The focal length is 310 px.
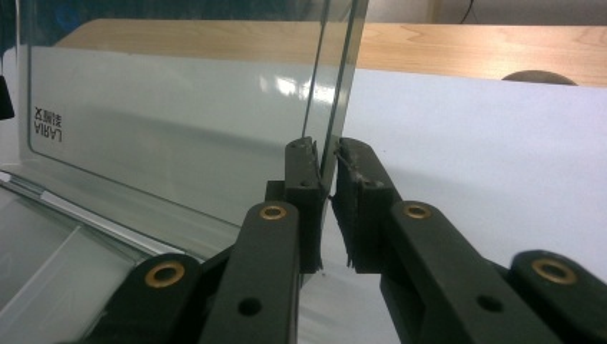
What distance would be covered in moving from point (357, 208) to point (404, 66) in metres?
0.21

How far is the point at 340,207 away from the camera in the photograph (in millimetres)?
97

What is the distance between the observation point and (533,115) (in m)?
0.17

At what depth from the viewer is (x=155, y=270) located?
6.1cm

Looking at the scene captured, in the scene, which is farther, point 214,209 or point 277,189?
point 214,209

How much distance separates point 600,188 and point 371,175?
0.13m

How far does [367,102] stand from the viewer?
0.21 meters

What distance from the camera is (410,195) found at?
16.0 cm

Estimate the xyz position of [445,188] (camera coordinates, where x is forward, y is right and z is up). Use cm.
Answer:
(15.8, 7.3, -0.8)

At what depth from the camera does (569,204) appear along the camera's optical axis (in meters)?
0.14

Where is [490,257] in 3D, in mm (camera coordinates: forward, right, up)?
(134, 82, -37)

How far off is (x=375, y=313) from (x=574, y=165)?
0.402 feet

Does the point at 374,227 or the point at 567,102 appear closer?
the point at 374,227

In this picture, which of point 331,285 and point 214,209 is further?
point 214,209

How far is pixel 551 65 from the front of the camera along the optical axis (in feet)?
0.73

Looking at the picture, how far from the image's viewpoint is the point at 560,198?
143 millimetres

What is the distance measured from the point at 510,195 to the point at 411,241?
0.376 feet

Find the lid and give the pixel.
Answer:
(179, 108)
